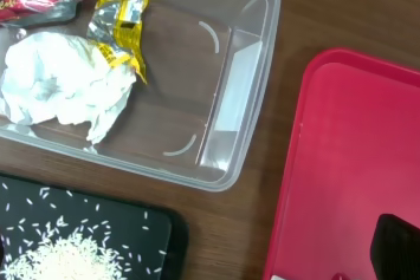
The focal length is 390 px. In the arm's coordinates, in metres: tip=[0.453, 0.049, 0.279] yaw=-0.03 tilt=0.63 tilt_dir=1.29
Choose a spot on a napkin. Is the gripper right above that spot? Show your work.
Napkin: at (65, 85)
Going straight down, the gripper lands at: (134, 176)
Offset right in the picture ≈ -0.067 m
Offset up in the picture ≈ 0.083 m
Picture right, in the arm's axes = (cos(yaw), sin(yaw)) = (cos(-0.03), sin(-0.03)) = (1.000, -0.030)
Picture up, in the arm's axes = (-sin(yaw), cos(yaw)) = (0.030, 1.000)
Move = offset right × picture right + offset up × picture up = -0.067 × (1.000, -0.030) + 0.083 × (0.030, 1.000) = (-0.065, 0.085) m
Goal = tip + move = (0.453, 0.049) + (-0.065, 0.085) = (0.388, 0.134) m
Distance to move = √((-0.065)² + 0.085²) = 0.107 m
Lined up (within 0.02 m)? 0.107 ≥ 0.02, so no
